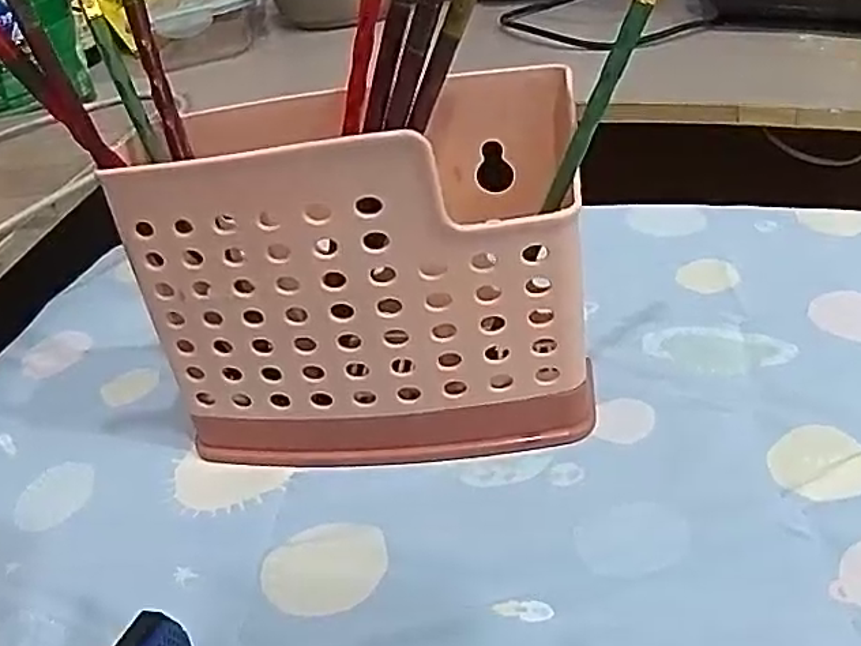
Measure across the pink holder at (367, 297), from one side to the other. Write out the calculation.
Real span ≈ 15.7 cm
Edges: (332, 91), (368, 462)
Span in the image = √((368 - 332)² + (462 - 91)²) = 373 px
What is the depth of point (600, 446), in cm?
35.5
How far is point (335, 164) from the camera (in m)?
0.277
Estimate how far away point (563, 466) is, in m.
0.346
